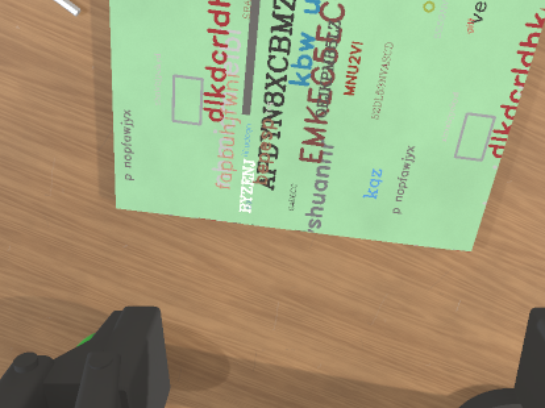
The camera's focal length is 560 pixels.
- The book at pixel (313, 95) and the surface at (311, 262): which is further from the camera? Reply in plain English.
- That would be the surface at (311, 262).
- Please compute the straight-line distance between the surface at (149, 162) and the book at pixel (313, 95). Roughly is fine. Reply in plain English.
- Close to 5 inches.
- I need to know if the surface at (149, 84) is closer than 9.1 inches to the camera.
- no
- Can you tell how far the surface at (171, 141) is from the camera? Roughly is fine. Reply in plain English.
- The depth is 14 inches.
- From where this photo was taken, how far away is the surface at (487, 111)? Roughly is fine. Reply in plain English.
- I'd say 13 inches.
